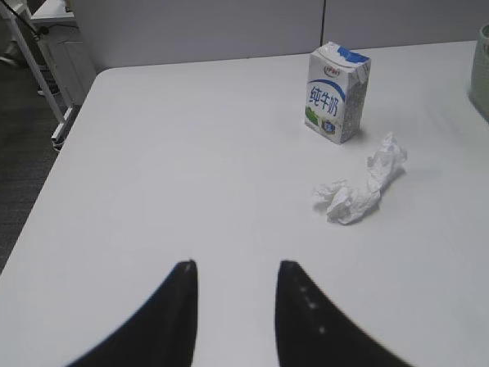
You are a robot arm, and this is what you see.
(1) need to line up on the milk carton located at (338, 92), how much each way
(A) left: 0.12 m and up: 0.00 m (B) right: 0.12 m and up: 0.00 m
Solution: (B) right: 0.12 m and up: 0.00 m
(2) Does aligning the hand with the long wad involve moving right?
(A) Yes (B) No
Solution: (A) Yes
(3) Report the depth value at the milk carton.
(A) 0.47 m (B) 0.15 m (C) 0.21 m (D) 0.32 m
Solution: (A) 0.47 m
(4) Work out how far the long wad is from the camera's viewpoint.
(A) 0.22 m (B) 0.32 m (C) 0.46 m
Solution: (C) 0.46 m
